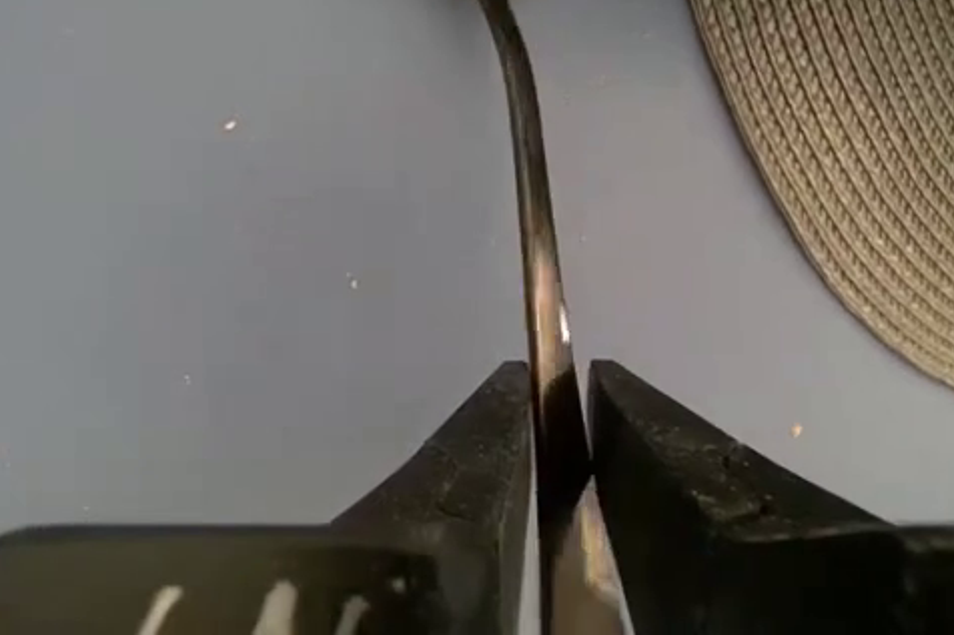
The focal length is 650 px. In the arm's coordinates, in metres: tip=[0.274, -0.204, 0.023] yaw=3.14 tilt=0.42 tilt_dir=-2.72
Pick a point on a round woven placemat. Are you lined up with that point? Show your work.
Round woven placemat: at (906, 55)
Where the gripper would land: (501, 355)
Error right in the picture ≈ 0.110 m
Error up in the picture ≈ 0.065 m
Picture right, in the arm's axes = (cos(yaw), sin(yaw)) = (cos(3.14), sin(3.14)) = (-1.000, 0.002)
Picture up, in the arm's axes = (-sin(yaw), cos(yaw)) = (-0.002, -1.000)
Move = error right × picture right + error up × picture up = 0.110 × (-1.000, 0.002) + 0.065 × (-0.002, -1.000) = (-0.110, -0.065) m
New position = tip + move = (0.274, -0.204) + (-0.110, -0.065) = (0.164, -0.269) m
Length of the move = √((-0.110)² + (-0.065)²) = 0.128 m
Lined up (within 0.02 m)? 0.128 ≥ 0.02, so no
